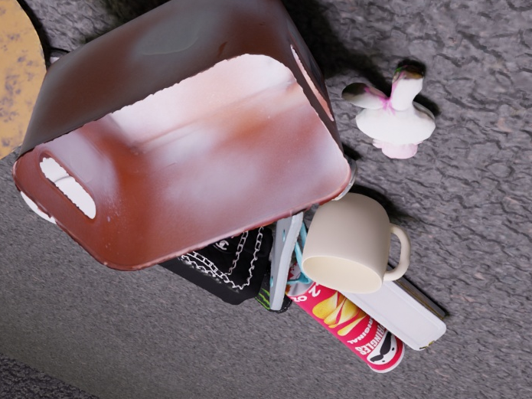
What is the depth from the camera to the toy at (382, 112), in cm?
68.0
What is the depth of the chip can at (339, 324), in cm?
105.8
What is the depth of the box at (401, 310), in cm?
96.9
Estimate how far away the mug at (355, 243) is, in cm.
82.9
